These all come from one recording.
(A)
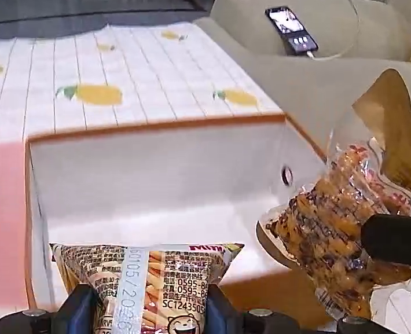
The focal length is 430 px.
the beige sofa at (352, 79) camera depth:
91cm.
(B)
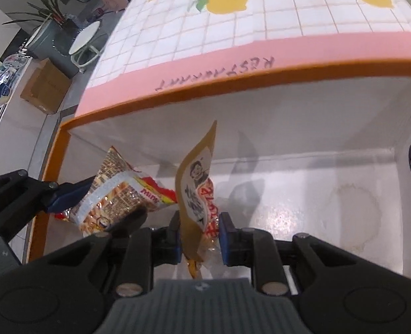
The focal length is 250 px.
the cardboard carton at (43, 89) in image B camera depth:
123cm.
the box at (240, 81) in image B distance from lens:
14cm.
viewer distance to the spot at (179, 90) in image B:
15cm.
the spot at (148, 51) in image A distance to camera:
90cm.
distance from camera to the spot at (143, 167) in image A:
47cm.
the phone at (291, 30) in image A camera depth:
102cm.
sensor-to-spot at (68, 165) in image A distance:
44cm.
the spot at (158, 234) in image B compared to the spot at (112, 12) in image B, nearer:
The spot at (158, 234) in image B.
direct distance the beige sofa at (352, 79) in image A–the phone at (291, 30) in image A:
21cm.
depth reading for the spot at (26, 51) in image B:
128cm.
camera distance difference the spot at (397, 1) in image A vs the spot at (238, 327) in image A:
116cm.
